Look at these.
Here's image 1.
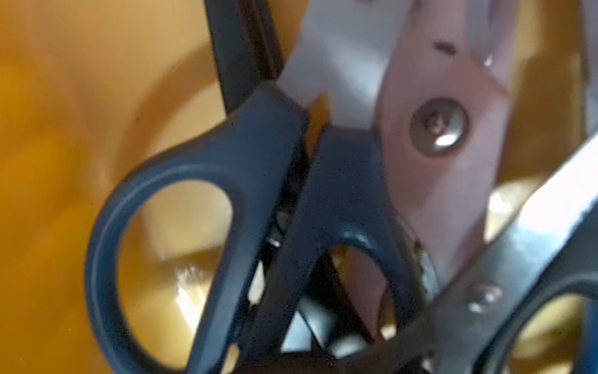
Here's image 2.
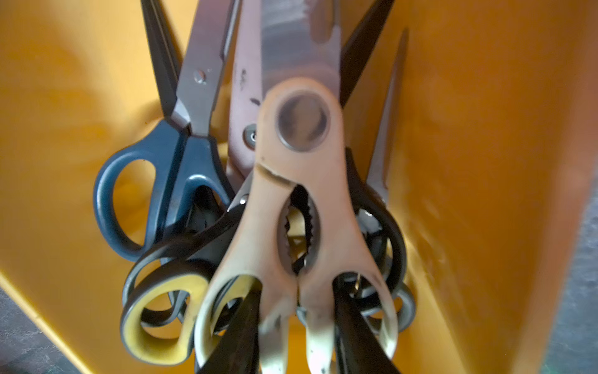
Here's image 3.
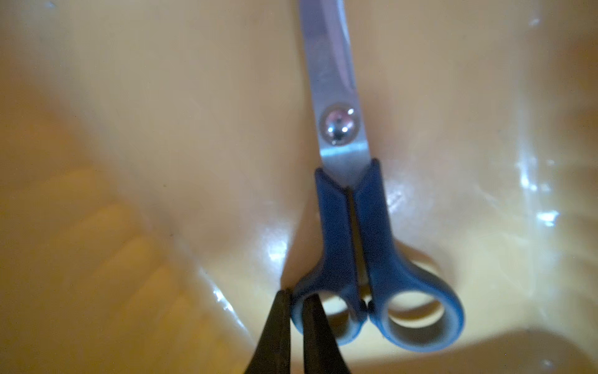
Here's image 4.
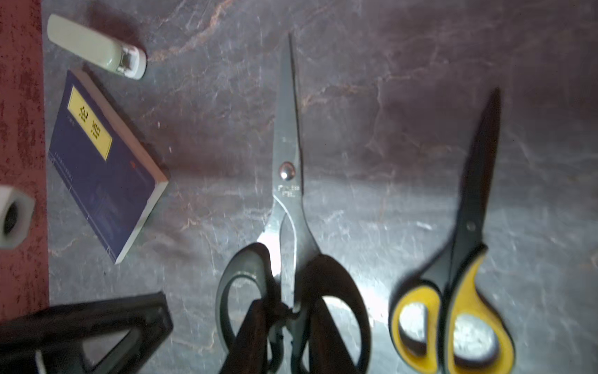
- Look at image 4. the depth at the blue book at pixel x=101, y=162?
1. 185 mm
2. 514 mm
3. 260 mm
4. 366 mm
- 3.
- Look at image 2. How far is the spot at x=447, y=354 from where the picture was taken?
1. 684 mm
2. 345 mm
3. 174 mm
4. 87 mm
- 4.
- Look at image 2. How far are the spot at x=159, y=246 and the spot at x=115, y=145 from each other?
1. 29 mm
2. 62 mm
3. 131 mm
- 2.
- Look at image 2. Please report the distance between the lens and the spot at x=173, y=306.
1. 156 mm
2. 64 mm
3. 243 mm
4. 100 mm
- 4.
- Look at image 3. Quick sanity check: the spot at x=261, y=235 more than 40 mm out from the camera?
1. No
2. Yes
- 2.
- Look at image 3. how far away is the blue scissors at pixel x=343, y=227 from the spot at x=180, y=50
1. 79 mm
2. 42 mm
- 1.
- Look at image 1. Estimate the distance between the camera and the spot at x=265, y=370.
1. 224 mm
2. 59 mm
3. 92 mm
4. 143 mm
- 3.
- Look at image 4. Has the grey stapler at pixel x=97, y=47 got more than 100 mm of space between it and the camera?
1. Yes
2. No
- 1.
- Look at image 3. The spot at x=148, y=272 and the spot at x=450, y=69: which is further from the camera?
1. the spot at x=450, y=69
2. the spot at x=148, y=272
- 2.
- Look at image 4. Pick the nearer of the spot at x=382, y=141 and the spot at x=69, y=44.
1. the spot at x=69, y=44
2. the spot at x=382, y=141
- 2.
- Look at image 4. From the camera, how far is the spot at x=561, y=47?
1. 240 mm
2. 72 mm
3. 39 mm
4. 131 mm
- 4.
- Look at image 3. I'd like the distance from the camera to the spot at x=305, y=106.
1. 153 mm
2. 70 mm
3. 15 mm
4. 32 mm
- 2.
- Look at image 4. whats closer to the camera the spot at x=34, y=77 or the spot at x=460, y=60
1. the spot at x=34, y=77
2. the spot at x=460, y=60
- 2.
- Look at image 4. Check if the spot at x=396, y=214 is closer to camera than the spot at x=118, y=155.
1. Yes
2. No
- 1.
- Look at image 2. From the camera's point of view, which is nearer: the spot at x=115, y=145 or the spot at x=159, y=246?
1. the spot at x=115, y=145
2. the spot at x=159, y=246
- 2.
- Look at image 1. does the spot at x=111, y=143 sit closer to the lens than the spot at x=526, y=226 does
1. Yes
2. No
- 2.
